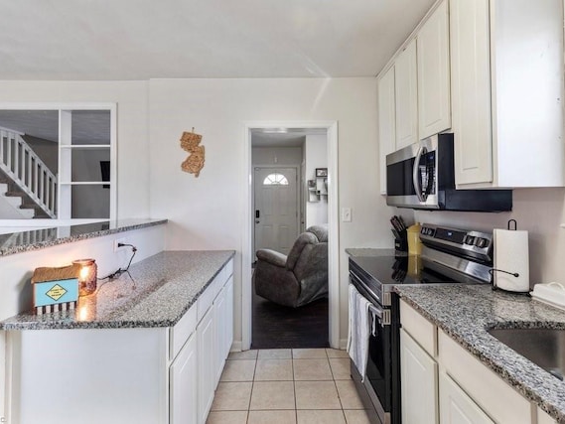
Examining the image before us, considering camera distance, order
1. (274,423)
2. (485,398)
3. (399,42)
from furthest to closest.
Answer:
(399,42), (274,423), (485,398)

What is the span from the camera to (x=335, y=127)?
111 inches

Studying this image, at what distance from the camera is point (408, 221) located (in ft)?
8.98

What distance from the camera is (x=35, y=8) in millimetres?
1875

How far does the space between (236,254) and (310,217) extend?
2.91 metres

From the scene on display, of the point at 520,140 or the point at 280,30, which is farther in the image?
the point at 280,30

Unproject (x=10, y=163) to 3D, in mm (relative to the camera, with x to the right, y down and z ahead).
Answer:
(-3767, -673, 4426)

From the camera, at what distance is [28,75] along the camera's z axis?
279 cm

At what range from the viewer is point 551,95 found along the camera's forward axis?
1.28 metres

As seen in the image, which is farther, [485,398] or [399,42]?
[399,42]

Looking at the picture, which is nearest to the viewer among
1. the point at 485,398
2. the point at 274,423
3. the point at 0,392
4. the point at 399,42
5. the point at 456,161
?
the point at 485,398

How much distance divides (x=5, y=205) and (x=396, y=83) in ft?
16.6

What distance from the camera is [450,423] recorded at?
3.65 feet

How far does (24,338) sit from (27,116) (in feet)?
11.4

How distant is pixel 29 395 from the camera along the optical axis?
118cm

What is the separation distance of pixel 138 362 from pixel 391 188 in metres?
1.93

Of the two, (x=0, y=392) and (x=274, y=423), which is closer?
(x=0, y=392)

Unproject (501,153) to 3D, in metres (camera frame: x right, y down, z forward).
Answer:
(0.90, -0.24, 1.30)

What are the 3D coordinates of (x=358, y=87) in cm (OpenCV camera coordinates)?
(68, -111, 282)

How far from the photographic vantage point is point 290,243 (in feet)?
21.8

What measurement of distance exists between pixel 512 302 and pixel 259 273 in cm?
293

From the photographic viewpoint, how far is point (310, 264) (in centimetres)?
359

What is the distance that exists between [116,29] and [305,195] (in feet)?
13.8
